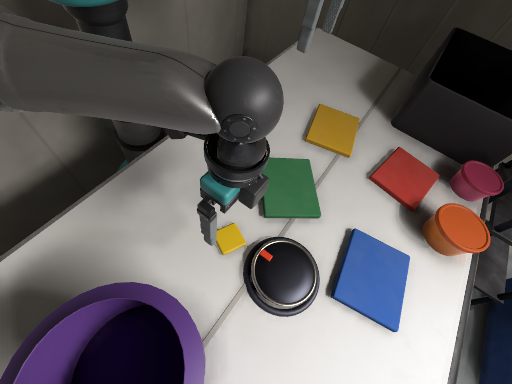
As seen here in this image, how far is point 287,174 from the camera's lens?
0.562 meters

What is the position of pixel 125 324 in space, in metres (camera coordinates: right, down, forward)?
(-0.197, 0.200, 0.382)

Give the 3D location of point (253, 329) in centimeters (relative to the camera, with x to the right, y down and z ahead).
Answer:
(-0.4, 22.1, 40.8)

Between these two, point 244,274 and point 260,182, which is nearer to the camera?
point 260,182

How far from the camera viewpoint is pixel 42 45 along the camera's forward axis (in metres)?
0.173

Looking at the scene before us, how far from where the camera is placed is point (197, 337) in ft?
0.890

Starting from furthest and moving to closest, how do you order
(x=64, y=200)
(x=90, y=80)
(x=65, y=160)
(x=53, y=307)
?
(x=64, y=200), (x=65, y=160), (x=53, y=307), (x=90, y=80)

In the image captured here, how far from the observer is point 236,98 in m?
0.184

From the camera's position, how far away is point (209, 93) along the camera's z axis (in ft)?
0.632

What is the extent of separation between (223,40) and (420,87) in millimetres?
1248

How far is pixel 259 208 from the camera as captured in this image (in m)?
0.525

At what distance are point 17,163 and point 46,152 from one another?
0.099m

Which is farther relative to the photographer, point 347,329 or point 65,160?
point 65,160

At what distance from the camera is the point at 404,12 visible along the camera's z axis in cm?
111.3

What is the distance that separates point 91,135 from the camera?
3.711 feet

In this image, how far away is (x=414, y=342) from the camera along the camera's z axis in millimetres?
432

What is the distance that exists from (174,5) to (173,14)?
0.034 m

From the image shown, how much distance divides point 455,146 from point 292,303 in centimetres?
59.7

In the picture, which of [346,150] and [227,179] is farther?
[346,150]

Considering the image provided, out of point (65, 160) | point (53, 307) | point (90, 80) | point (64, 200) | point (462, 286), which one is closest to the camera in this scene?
point (90, 80)

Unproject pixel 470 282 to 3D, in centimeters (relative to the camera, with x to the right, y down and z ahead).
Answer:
(44.9, 18.9, 53.1)

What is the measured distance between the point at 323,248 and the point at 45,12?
40.83 inches

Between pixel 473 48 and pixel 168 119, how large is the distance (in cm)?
102.8
